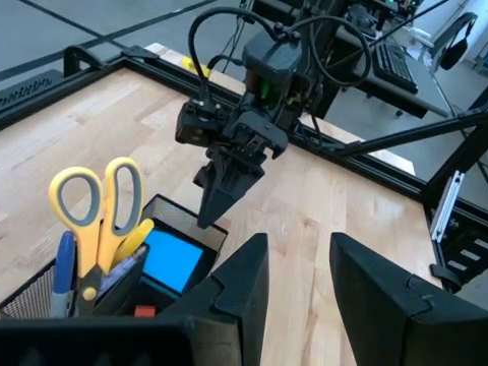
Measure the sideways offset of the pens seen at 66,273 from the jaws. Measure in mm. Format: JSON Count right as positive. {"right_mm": -166}
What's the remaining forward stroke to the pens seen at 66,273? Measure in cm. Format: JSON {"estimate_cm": 11.8}
